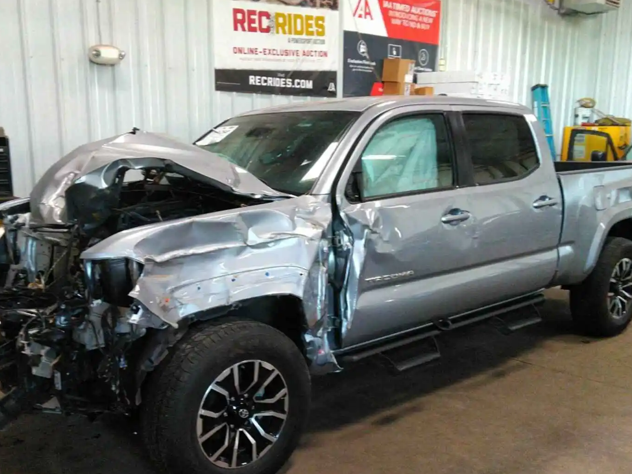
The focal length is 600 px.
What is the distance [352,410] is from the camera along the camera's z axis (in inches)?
136

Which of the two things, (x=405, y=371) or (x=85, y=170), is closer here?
(x=85, y=170)

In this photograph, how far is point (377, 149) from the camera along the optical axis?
3217mm

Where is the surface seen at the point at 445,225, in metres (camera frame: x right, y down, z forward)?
(0.70, -0.06, 3.34)

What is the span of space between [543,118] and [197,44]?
24.2 ft

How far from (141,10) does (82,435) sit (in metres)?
4.56

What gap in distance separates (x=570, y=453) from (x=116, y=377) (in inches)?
88.1

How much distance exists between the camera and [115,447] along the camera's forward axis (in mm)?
2959

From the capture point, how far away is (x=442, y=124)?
356 centimetres

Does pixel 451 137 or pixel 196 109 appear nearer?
pixel 451 137

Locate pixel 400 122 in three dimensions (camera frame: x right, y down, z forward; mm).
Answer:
(462, -627, 3360)

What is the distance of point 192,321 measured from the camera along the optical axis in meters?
2.50

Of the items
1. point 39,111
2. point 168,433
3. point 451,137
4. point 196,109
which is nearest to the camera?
point 168,433

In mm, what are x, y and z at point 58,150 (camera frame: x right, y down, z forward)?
(-2496, -841, 5748)

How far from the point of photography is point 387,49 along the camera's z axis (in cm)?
868

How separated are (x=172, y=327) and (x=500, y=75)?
766 centimetres

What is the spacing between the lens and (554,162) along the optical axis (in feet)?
15.4

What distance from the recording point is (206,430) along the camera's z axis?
2.44m

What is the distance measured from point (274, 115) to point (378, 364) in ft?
5.99

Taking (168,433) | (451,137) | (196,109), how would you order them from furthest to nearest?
(196,109), (451,137), (168,433)

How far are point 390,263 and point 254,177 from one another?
2.68ft

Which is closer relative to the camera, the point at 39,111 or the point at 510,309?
the point at 510,309

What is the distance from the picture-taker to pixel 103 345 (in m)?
2.35
